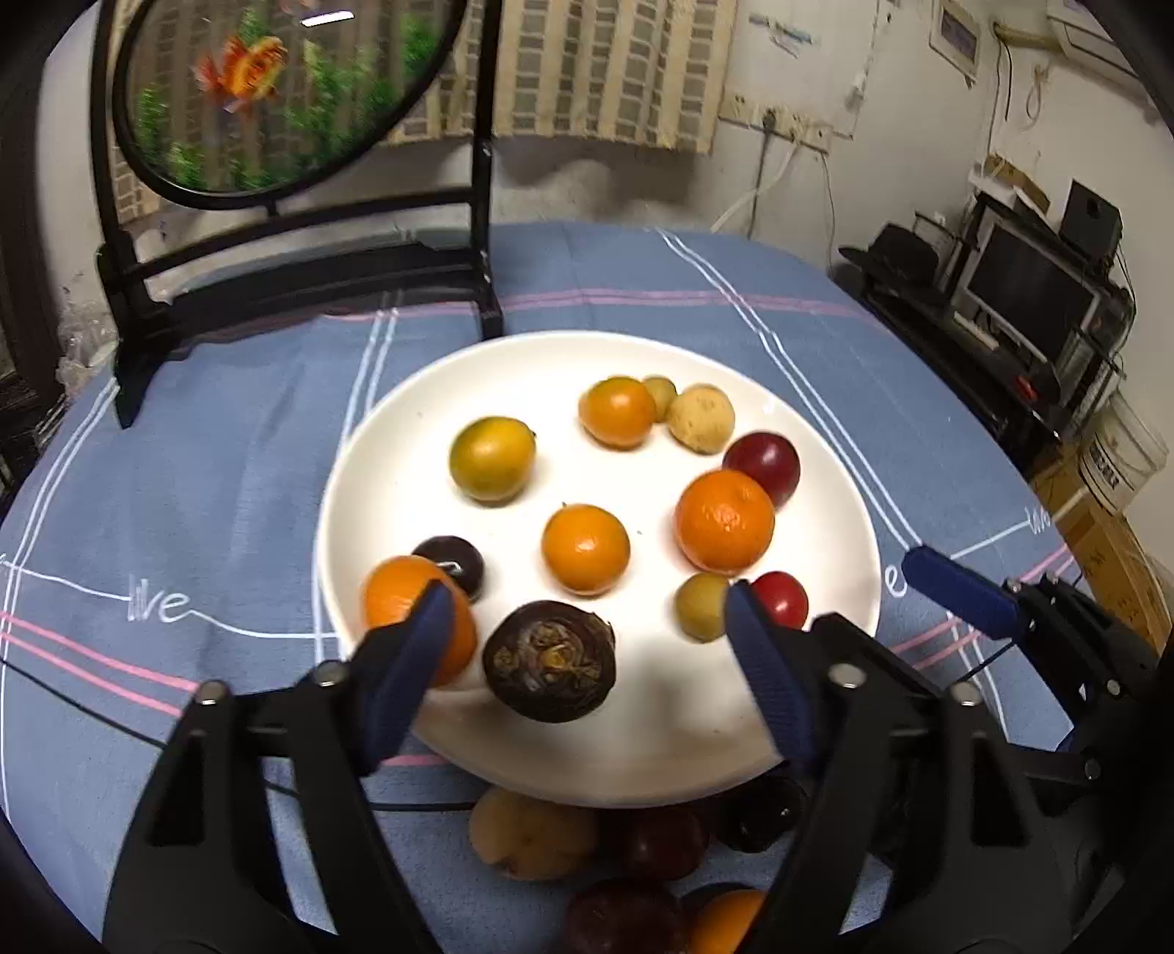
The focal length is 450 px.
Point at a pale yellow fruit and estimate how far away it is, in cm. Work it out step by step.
Pixel: (703, 412)
Edges: (685, 446), (720, 390)
Size in pixels = √((720 − 685)² + (446 − 390)²) = 66 px
True size ≈ 3.7 cm
Depth = focal length × true size ÷ size in pixels = 450 × 3.7 ÷ 66 = 25.2 cm
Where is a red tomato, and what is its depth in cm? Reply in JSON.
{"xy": [784, 597], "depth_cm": 16.3}
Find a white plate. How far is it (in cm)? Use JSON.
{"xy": [679, 730], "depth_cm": 14.6}
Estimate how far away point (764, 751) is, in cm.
12.1
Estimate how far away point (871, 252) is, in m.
0.91
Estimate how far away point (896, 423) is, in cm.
29.1
